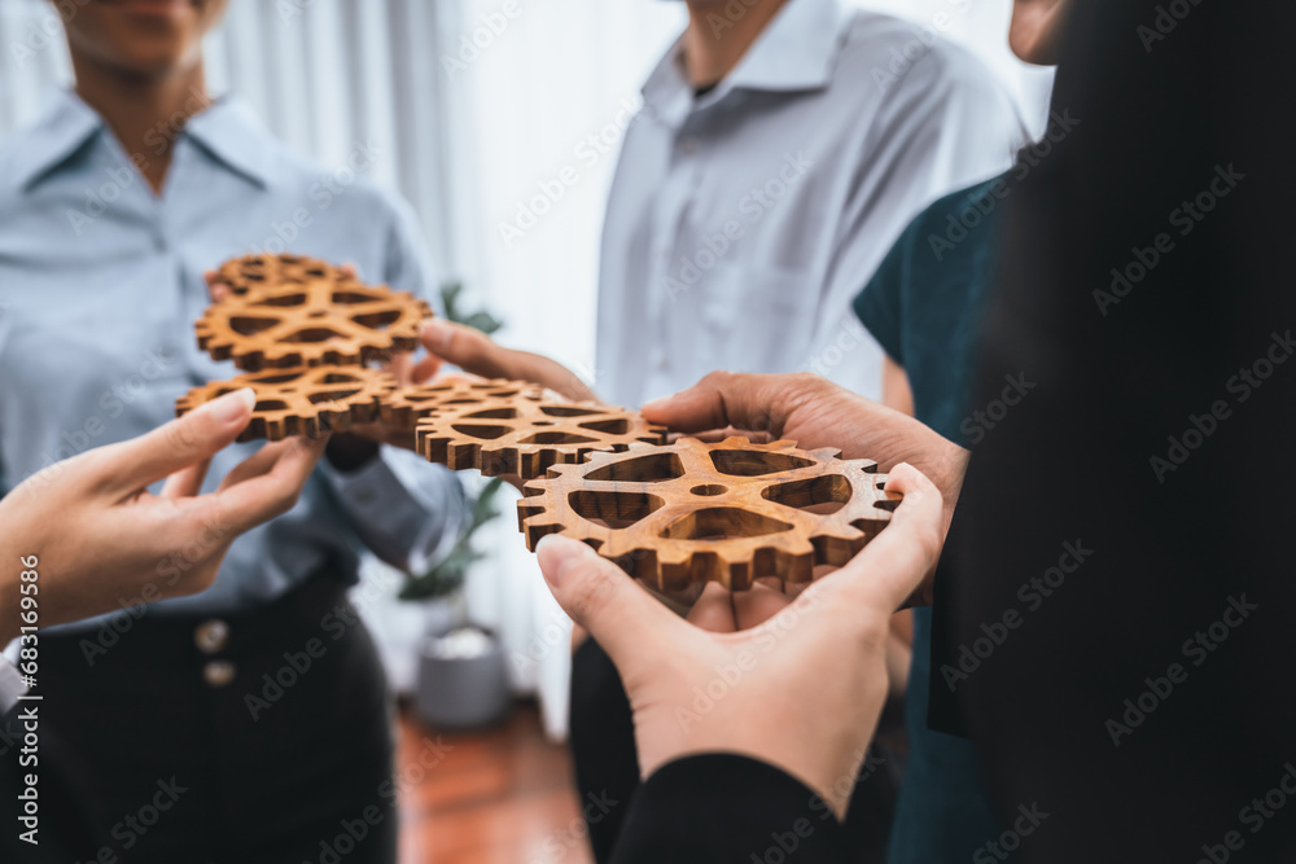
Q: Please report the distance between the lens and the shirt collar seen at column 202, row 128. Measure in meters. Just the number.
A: 0.81
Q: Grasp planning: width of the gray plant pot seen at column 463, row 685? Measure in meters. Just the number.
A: 0.16
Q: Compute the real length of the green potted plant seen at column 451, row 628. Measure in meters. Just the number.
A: 0.73
